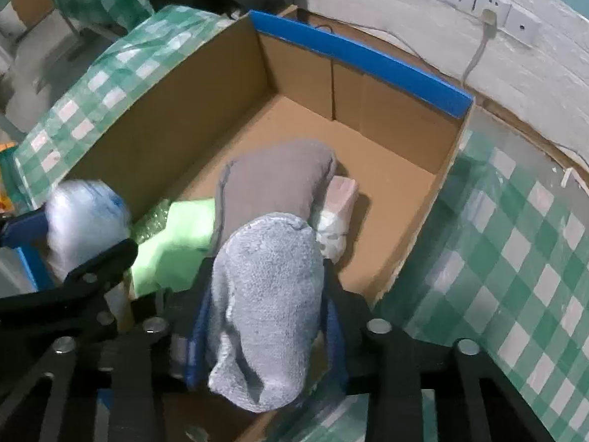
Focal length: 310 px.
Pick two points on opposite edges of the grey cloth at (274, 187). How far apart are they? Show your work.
Real size ≈ 11.2 cm
Edges: (216, 208), (336, 166)
Size in the image = √((336 - 216)² + (208 - 166)²) = 127 px
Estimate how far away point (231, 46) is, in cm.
28.1
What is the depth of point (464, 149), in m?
0.264
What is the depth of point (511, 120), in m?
0.650
